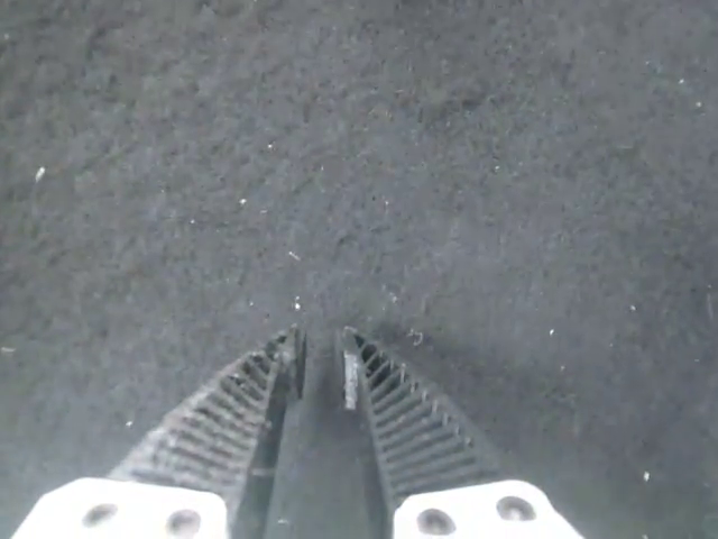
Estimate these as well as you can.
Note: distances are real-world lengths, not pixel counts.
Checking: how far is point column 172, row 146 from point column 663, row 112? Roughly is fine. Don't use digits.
Fourteen centimetres.
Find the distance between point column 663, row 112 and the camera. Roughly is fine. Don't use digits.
Fifteen centimetres.
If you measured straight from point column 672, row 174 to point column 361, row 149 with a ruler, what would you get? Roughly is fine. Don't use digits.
Nine centimetres.
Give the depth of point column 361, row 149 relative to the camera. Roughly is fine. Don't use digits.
Fourteen centimetres.
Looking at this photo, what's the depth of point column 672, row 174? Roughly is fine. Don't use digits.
Fifteen centimetres.
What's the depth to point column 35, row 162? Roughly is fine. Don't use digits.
Fourteen centimetres.
